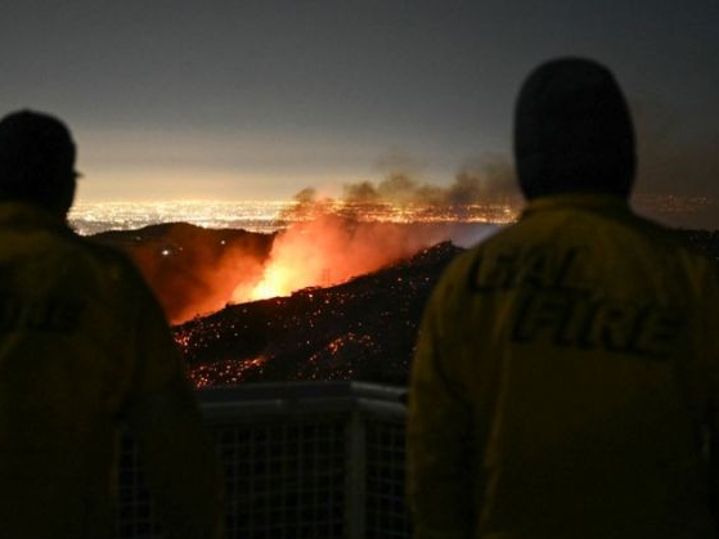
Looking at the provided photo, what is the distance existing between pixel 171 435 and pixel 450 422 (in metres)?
0.72

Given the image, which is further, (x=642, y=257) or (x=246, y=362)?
(x=246, y=362)

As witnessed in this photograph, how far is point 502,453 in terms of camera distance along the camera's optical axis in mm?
2041

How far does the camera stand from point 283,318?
2100 inches

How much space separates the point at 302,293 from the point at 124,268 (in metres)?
55.0

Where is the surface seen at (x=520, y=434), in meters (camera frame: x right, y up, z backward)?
(0.37, -0.38, -2.02)

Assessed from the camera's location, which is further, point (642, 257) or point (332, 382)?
point (332, 382)

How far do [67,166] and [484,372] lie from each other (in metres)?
1.28

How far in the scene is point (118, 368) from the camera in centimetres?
222

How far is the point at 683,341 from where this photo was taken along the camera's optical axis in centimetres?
202

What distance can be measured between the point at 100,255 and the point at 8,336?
312 mm

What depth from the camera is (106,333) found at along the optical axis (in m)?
2.17

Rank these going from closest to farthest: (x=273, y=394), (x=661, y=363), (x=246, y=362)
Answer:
(x=661, y=363) → (x=273, y=394) → (x=246, y=362)

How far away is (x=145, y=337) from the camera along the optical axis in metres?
2.25

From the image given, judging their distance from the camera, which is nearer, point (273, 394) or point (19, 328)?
point (19, 328)

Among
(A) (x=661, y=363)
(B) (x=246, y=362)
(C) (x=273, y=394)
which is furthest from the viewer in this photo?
(B) (x=246, y=362)

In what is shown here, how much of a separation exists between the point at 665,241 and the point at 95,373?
1430mm

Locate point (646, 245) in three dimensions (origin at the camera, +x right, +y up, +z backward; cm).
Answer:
(67, 6, -206)

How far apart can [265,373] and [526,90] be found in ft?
131

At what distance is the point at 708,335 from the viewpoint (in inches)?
80.9

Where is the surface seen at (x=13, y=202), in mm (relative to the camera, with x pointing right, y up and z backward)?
(-923, 179, -2290)

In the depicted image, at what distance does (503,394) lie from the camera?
6.71 ft

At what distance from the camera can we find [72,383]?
2125mm
